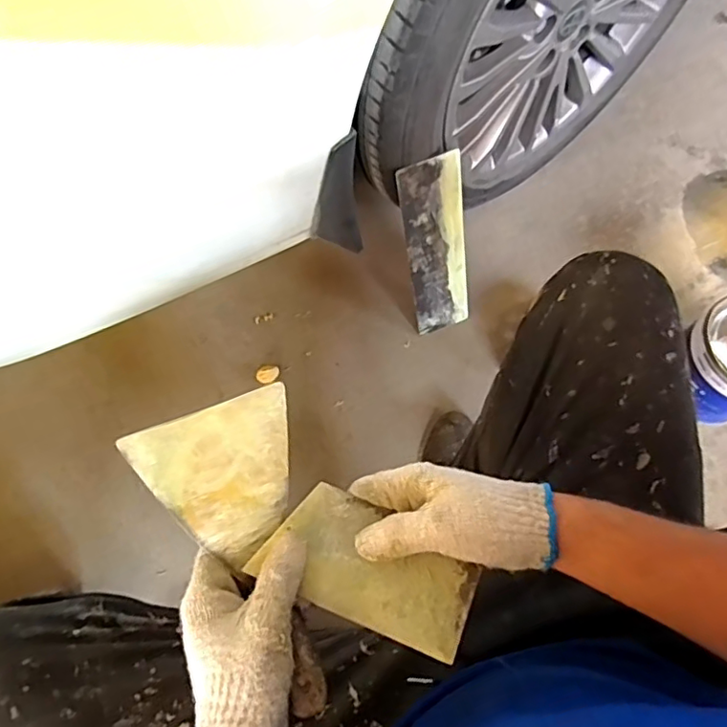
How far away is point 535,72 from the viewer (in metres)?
0.78

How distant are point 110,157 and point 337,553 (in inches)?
18.27

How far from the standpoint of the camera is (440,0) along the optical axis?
0.54 m

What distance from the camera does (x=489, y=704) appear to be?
0.37 m

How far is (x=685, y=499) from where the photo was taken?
47.4 centimetres

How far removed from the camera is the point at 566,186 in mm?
1012

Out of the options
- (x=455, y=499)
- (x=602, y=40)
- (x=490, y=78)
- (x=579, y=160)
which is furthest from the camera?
(x=579, y=160)

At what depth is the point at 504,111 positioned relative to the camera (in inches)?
31.77

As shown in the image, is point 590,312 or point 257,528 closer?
point 257,528

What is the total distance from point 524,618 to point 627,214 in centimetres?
77.3

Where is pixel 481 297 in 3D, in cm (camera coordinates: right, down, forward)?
(19.8, -11.0, 96.2)

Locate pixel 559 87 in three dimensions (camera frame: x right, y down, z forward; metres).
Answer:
(0.291, -0.410, 0.853)

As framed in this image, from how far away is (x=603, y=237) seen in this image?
0.98m

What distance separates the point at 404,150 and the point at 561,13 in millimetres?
264

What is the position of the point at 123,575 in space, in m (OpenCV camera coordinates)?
(-0.362, 0.320, 0.868)

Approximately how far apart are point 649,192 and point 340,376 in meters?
0.62

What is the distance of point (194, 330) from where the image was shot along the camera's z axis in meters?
0.96

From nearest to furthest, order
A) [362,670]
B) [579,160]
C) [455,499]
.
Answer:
[455,499]
[362,670]
[579,160]

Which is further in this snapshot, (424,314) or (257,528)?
(424,314)

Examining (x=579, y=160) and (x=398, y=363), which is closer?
(x=398, y=363)

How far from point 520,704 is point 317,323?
2.235 feet

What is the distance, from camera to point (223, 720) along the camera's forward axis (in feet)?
1.07

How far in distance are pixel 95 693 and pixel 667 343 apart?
0.52m
